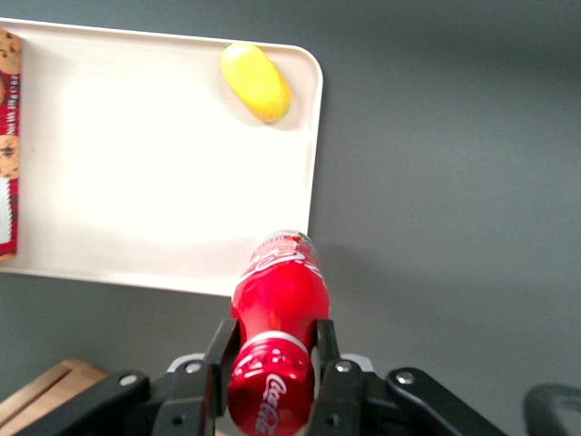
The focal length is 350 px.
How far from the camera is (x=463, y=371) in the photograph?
0.405 metres

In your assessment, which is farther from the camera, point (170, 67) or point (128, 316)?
point (128, 316)

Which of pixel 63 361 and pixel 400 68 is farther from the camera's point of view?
pixel 63 361

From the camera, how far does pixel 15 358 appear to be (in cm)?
40.9

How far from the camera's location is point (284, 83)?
0.346 metres

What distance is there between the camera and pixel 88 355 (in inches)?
16.06

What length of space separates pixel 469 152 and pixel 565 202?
12.2 centimetres

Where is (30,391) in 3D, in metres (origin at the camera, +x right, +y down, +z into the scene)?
(-0.269, 0.176, 0.354)

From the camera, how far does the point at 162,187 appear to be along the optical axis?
1.269 feet

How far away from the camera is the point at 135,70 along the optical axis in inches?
14.70

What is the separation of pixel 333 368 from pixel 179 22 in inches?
15.32

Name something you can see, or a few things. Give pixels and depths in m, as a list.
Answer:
- bottle [279,304]: 0.148 m

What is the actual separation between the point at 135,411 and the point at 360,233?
1.040 feet

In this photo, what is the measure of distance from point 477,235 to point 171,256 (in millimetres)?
345

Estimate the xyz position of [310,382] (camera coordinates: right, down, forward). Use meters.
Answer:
(0.006, 0.056, 0.118)

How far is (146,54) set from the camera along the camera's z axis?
1.219 ft

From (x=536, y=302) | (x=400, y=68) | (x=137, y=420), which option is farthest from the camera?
(x=536, y=302)

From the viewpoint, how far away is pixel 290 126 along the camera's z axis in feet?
1.241
